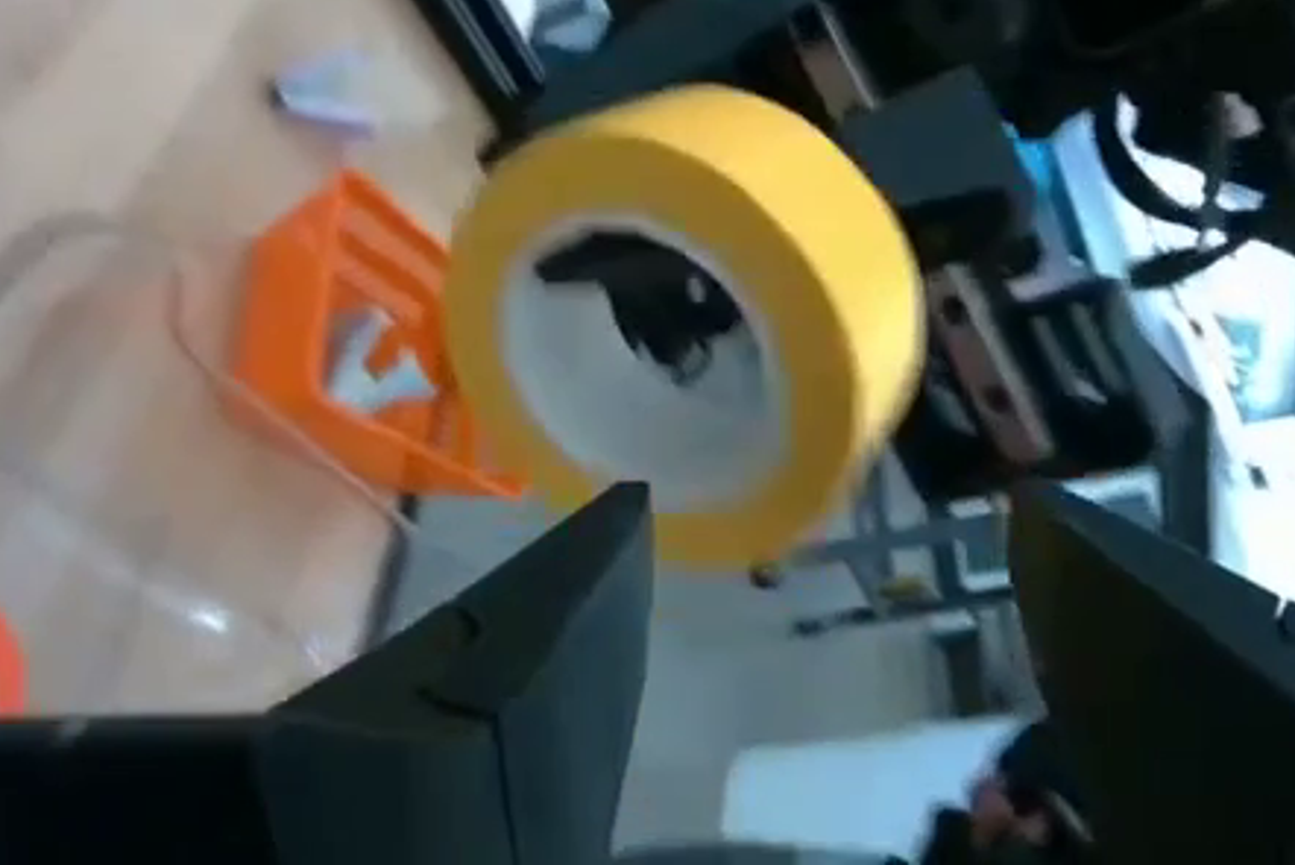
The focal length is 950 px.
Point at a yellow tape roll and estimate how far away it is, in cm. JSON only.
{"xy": [704, 171], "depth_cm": 11.6}
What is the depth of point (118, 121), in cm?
36.8
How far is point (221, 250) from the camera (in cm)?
40.4
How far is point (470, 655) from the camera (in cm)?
6.6
